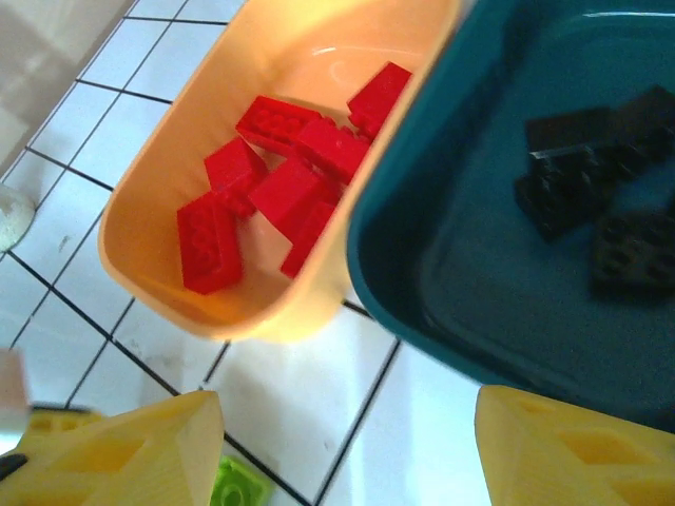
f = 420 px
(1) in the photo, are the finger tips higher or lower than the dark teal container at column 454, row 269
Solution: In the photo, the finger tips appear lower than the dark teal container at column 454, row 269.
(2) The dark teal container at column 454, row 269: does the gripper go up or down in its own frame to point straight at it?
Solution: The gripper should go down.
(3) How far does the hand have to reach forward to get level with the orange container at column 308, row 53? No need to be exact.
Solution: Approx. 30 cm.
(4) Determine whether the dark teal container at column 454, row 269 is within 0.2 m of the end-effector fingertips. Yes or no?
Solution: yes
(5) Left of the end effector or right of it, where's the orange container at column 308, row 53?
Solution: For the orange container at column 308, row 53, it's left.
